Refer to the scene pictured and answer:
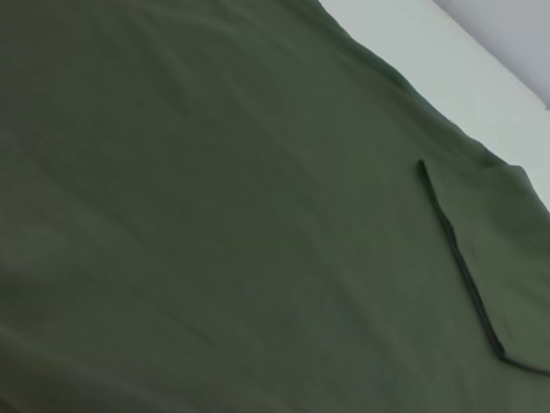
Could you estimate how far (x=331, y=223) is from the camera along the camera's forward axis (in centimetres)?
43.5

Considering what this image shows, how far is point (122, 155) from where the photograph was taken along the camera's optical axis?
37.8 cm

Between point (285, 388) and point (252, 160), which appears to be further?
point (252, 160)

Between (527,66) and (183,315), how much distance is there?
2.597 feet

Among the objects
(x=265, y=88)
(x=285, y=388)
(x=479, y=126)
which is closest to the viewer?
(x=285, y=388)

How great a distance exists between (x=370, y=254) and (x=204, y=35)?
19.2 cm

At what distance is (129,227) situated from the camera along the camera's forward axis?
0.339 meters

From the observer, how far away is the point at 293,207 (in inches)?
16.84

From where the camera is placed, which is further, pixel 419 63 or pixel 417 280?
pixel 419 63

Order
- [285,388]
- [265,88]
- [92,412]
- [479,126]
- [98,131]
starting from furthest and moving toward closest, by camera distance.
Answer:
1. [479,126]
2. [265,88]
3. [98,131]
4. [285,388]
5. [92,412]

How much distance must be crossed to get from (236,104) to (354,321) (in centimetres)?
16.4

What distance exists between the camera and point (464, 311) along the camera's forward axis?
0.440 metres

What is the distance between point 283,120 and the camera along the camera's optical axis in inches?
19.88

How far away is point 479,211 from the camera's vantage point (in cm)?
55.8

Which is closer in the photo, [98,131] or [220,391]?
[220,391]

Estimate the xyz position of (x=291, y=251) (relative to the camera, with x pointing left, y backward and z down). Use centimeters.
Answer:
(-0.7, -39.3, 2.0)

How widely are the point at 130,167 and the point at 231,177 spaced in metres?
0.058

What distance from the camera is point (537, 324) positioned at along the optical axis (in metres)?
0.474

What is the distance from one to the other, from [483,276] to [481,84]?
17.30 inches

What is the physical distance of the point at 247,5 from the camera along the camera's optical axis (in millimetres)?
647

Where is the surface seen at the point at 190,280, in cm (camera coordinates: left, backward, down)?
(3.1, -33.3, 2.8)

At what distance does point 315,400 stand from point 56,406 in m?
0.101

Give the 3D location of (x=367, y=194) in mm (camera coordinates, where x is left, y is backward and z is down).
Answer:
(-51, -489, -7)
